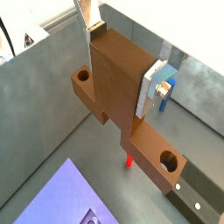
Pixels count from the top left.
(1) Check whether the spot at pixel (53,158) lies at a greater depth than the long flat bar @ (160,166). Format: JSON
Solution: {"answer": true}
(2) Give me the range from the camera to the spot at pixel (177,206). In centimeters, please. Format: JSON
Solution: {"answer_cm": 31.9}
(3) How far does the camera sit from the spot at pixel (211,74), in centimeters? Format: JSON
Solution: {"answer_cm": 42.3}
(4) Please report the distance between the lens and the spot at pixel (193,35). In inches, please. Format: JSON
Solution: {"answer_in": 2.5}
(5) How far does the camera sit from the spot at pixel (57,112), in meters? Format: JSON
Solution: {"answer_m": 0.392}
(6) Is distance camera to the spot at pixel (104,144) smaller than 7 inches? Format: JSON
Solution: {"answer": false}
